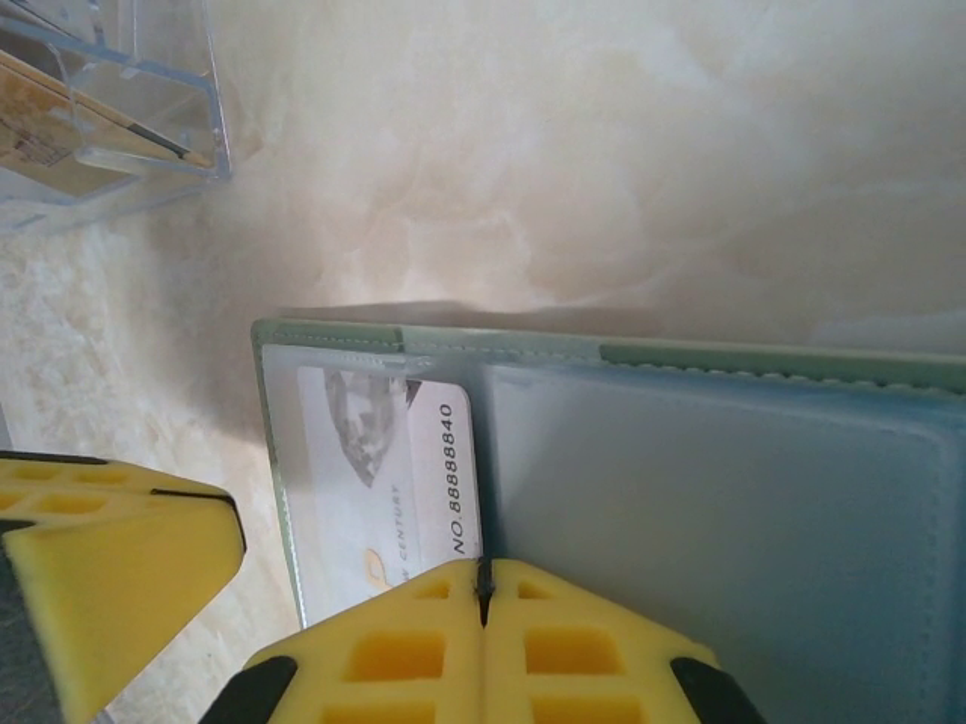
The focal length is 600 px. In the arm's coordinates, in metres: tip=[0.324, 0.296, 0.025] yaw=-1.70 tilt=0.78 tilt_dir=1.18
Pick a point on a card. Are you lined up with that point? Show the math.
Card: at (387, 438)
Where the gripper would land, going straight down: (522, 569)
Gap right in the picture ≈ -0.032 m
Gap up in the picture ≈ 0.016 m
Picture right, in the arm's axes = (cos(yaw), sin(yaw)) = (cos(-1.70), sin(-1.70)) = (-0.129, -0.992)
Picture up, in the arm's axes = (-sin(yaw), cos(yaw)) = (0.992, -0.129)
Move = gap right × picture right + gap up × picture up = -0.032 × (-0.129, -0.992) + 0.016 × (0.992, -0.129) = (0.020, 0.030) m
New position = tip + move = (0.324, 0.296) + (0.020, 0.030) = (0.344, 0.326) m
Length of the move = √(0.020² + 0.030²) = 0.036 m
Lined up (within 0.02 m)? 0.036 ≥ 0.02, so no
